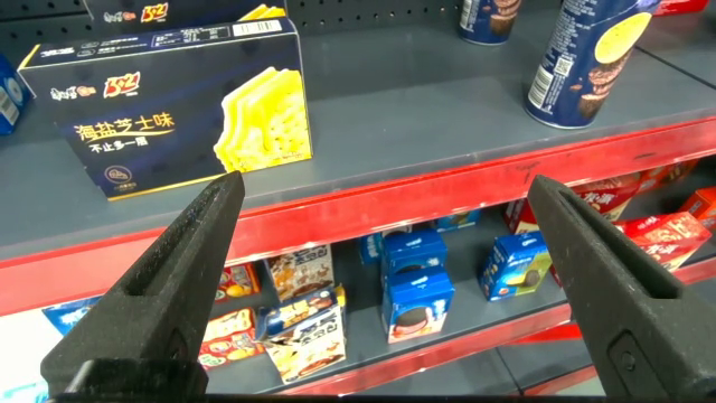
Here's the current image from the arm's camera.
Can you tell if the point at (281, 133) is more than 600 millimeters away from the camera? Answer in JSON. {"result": false}
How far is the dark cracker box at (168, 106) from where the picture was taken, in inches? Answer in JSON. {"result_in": 9.3}
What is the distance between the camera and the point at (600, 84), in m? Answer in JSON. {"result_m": 0.309}
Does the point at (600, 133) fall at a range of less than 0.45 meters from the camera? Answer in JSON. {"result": true}
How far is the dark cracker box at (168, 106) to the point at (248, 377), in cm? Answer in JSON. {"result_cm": 45.8}
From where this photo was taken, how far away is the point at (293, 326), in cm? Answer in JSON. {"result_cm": 47.4}
